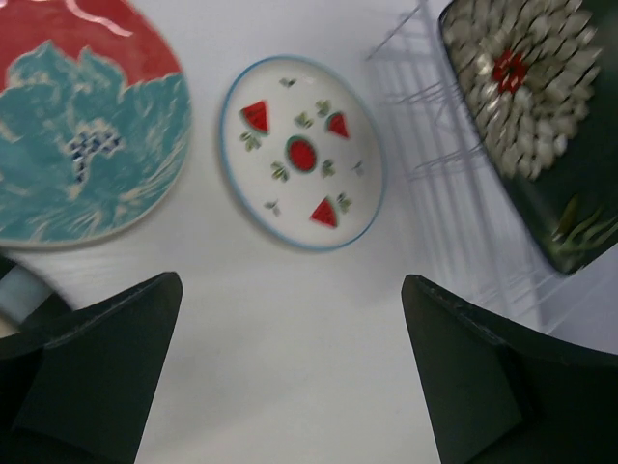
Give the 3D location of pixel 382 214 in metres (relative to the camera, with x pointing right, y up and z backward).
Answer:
(0.095, 0.029, -0.463)

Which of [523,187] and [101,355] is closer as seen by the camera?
[101,355]

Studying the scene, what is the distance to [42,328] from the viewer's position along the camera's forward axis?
3.52 inches

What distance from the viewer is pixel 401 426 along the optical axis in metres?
0.43

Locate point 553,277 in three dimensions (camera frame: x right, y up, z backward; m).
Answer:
(0.450, -0.072, -0.676)

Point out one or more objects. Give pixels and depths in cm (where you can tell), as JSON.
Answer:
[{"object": "watermelon plate", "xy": [300, 152], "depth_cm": 39.8}, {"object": "held square plate", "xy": [541, 125], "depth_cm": 25.9}, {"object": "rack wires", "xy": [454, 144]}, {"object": "floral plate", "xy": [78, 144], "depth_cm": 27.8}]

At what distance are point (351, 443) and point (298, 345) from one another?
12.0cm

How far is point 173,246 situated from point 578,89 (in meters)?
0.32

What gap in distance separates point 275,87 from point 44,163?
22.5 centimetres

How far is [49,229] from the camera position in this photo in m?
0.25

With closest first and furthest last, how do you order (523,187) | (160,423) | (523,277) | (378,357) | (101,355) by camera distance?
(101,355) → (523,187) → (160,423) → (378,357) → (523,277)

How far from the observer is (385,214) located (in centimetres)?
46.5

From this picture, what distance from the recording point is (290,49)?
42.0 cm

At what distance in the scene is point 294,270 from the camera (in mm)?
378

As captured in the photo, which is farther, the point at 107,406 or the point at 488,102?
the point at 488,102

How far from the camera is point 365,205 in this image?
435mm

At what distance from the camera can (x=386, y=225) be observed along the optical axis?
0.46 m

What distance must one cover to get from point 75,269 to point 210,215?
0.373 feet
